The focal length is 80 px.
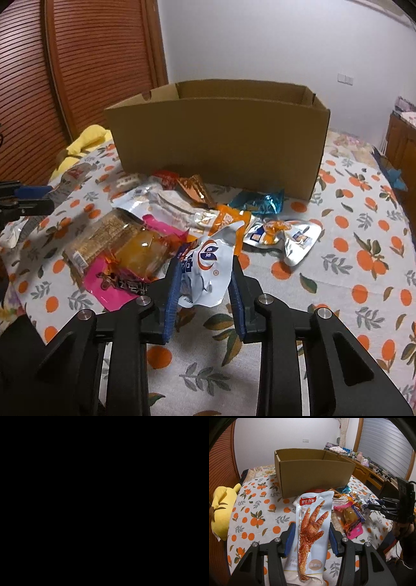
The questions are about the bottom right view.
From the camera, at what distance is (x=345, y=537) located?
0.256ft

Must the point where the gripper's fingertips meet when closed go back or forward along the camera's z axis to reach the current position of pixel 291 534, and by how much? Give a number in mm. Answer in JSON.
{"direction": "back", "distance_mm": 37}

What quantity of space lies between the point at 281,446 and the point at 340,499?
6.601ft

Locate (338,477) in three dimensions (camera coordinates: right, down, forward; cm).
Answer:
(10.3, -10.3, 28.9)

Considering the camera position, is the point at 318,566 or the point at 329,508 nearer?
the point at 318,566

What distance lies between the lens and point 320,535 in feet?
0.36

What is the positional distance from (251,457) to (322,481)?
206.4 cm

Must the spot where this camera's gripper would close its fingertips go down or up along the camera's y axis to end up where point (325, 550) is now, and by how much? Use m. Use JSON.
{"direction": "down", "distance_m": 0.033}

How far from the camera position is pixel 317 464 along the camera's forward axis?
0.676ft

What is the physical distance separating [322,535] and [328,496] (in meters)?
0.07

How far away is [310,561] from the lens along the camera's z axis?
92mm

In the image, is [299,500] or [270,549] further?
[299,500]

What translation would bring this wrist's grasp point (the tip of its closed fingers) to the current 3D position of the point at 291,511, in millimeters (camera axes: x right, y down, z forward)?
(-56, -14, 88)

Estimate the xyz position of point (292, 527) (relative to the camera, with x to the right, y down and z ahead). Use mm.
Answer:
(-27, 32, 105)

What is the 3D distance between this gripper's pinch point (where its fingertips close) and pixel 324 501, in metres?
0.04

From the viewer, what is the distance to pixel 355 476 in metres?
1.34

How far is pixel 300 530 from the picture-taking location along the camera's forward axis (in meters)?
0.12

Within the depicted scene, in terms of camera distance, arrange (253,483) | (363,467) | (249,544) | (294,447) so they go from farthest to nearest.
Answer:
(294,447), (363,467), (253,483), (249,544)

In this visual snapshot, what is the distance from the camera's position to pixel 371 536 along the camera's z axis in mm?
184

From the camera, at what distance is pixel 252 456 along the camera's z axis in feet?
4.12

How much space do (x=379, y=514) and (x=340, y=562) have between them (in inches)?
10.99

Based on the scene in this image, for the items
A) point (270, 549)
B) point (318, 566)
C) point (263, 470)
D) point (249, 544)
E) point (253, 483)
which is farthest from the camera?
point (263, 470)

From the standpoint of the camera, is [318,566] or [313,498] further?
[313,498]

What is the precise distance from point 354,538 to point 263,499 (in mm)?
304

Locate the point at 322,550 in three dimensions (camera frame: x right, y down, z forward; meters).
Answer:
(0.015, 0.067, 0.101)

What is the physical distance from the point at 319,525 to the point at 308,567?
0.07 metres

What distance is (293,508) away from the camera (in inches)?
8.93
